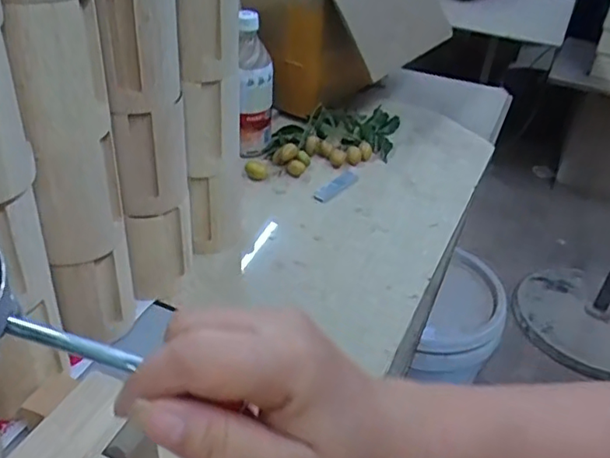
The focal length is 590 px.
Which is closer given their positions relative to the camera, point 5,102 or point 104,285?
point 5,102

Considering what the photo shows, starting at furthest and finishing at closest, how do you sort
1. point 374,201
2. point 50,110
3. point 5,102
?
point 374,201 → point 50,110 → point 5,102

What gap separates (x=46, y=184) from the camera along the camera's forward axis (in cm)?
41.5

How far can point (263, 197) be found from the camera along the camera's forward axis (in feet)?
2.395

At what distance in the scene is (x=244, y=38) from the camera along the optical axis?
2.396 ft

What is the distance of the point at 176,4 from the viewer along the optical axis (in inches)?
18.18

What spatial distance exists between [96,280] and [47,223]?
0.071 m

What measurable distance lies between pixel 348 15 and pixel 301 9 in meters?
0.271

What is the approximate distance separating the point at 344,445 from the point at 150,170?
35.6 cm

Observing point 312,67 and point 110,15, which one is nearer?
point 110,15

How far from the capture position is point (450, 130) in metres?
0.912

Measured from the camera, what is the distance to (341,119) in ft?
2.778

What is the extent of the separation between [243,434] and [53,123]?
28.9 centimetres

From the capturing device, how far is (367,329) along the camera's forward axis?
0.569 m

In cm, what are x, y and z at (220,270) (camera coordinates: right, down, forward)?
(-9.1, 4.5, 63.0)

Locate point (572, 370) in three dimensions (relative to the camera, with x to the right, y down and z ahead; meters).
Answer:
(0.684, 0.361, 1.500)

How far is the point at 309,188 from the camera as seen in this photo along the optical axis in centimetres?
75.3

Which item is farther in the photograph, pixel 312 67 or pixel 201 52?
pixel 312 67

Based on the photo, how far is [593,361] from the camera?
4.915 feet

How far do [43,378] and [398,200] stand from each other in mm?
458

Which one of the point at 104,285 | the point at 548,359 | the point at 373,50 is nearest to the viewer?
the point at 104,285

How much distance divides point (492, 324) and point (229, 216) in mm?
632

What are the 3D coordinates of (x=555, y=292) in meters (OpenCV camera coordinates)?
(0.712, 0.180, 1.668)
